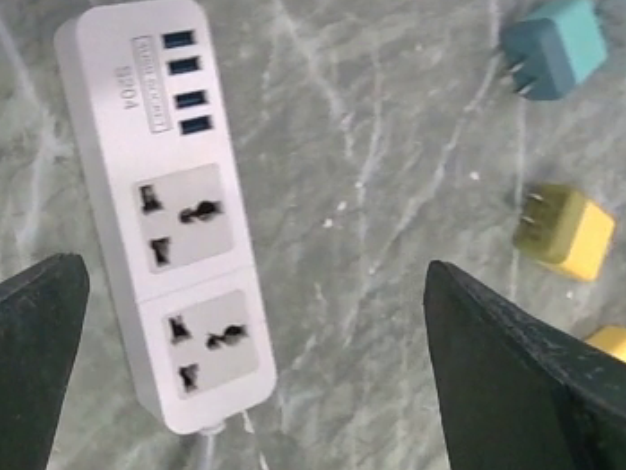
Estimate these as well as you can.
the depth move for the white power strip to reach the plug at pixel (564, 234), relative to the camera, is farther
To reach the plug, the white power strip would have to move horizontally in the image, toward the right.
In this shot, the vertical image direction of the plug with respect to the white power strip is down.
